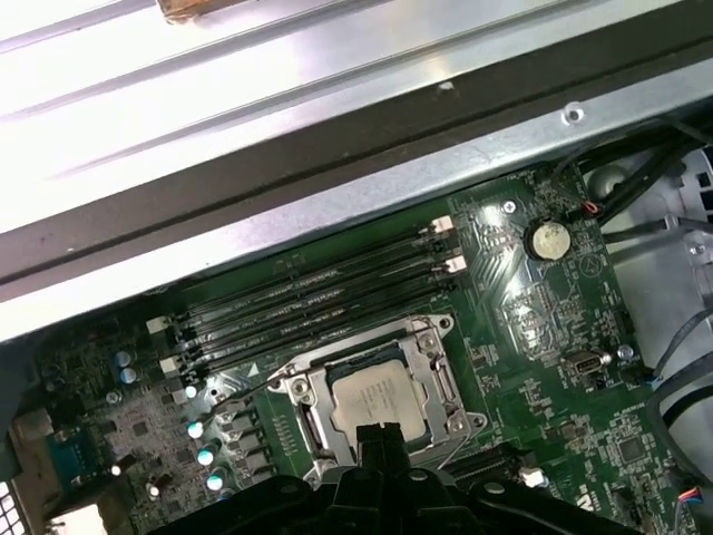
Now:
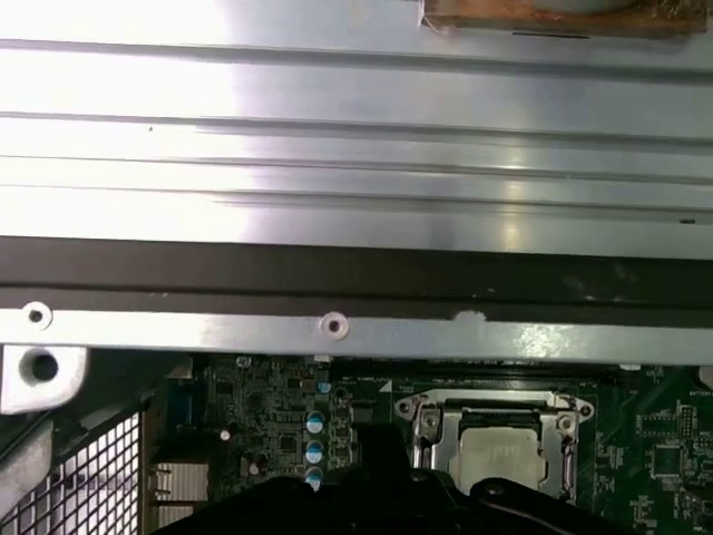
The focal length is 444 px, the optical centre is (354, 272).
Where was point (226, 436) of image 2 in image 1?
[118, 470]
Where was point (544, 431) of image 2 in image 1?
[408, 357]
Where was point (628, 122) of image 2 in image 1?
[400, 38]
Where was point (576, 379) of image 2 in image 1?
[424, 297]
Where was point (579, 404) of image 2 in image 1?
[436, 319]
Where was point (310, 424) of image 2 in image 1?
[190, 431]
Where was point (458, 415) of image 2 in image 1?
[322, 371]
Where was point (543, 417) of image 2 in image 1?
[402, 344]
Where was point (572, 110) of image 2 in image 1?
[342, 49]
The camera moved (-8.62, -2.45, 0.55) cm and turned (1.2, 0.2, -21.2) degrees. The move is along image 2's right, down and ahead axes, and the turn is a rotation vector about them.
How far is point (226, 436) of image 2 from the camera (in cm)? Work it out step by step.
Match in image 1: (118, 470)
Lens distortion: small
Without the rotation = (118, 470) rotated by (-1.2, -0.2, 21.2) degrees = (56, 381)
Parallax in x = 56 - 226 = -170 px
Pixels from centre = 56 - 354 = -298 px
Depth = (focal length × move right - pixels from centre × move ahead) / parallax = (444 × (-8.62) - (-298) × 0.55) / (-170) = (-3827.28 - (-163.9)) / (-170) = -3663.38 / (-170) = 21.5 cm
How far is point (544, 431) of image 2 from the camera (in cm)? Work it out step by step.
Match in image 1: (408, 357)
Lens distortion: small
Without the rotation = (408, 357) rotated by (-1.2, -0.2, 21.2) degrees = (370, 380)
Parallax in x = 370 - 544 = -174 px
Pixels from centre = 370 - 354 = 16 px
Depth = (focal length × move right - pixels from centre × move ahead) / parallax = (444 × (-8.62) - 16 × 0.55) / (-174) = (-3827.28 - 8.8) / (-174) = -3836.08 / (-174) = 22.0 cm
